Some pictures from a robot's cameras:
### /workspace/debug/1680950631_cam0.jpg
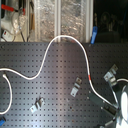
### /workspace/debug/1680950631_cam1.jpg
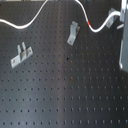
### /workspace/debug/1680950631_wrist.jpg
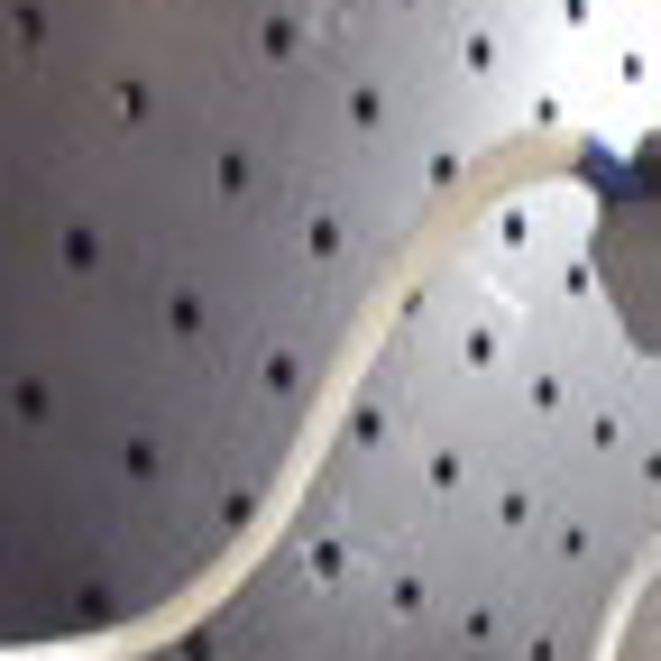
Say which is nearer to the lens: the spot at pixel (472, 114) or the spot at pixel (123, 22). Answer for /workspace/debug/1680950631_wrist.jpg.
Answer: I'd say the spot at pixel (123, 22).
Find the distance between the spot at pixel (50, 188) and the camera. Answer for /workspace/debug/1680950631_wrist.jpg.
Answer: It's roughly 7.3 inches from the lens.
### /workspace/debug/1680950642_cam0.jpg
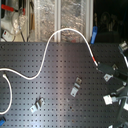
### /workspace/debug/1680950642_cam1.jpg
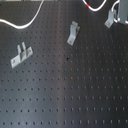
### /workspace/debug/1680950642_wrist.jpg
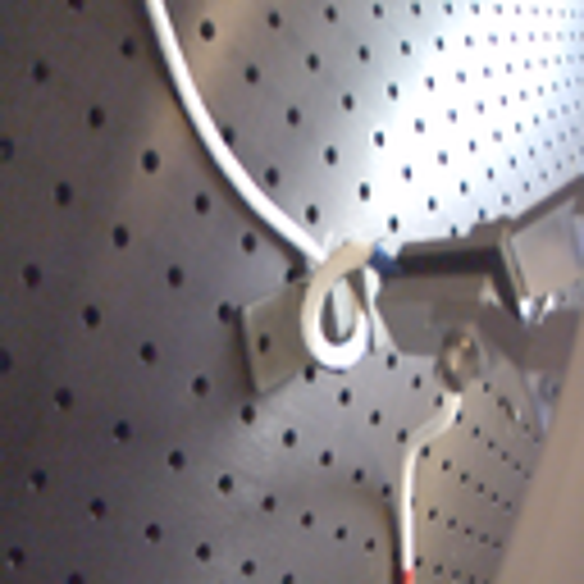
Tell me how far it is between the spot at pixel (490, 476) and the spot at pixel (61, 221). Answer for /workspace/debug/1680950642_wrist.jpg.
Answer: They're about 12.0 inches apart.
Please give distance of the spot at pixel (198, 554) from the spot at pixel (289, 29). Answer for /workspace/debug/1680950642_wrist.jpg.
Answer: Somewhere around 7.2 inches.
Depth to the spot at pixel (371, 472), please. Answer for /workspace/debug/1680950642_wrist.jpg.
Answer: It's roughly 9.8 inches from the lens.
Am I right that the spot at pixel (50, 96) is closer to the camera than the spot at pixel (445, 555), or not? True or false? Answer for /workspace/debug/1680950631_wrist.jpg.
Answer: true
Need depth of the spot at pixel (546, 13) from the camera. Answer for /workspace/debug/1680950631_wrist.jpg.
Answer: Its depth is about 9.6 inches.
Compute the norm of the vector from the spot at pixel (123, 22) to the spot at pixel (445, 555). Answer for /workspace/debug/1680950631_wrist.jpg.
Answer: roughly 4.9 inches
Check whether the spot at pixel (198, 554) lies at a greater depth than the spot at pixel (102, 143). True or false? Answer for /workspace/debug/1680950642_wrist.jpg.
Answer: true
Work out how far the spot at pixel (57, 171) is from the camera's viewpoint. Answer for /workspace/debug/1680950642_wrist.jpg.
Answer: Roughly 6.0 inches from the viewpoint.
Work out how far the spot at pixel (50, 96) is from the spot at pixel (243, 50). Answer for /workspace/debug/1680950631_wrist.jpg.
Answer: About 1.7 inches.
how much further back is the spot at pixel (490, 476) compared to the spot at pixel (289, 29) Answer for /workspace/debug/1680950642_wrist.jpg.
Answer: Roughly 4.4 inches farther from the camera.
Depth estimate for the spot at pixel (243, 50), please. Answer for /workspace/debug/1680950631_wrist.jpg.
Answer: 8.0 inches from the camera.
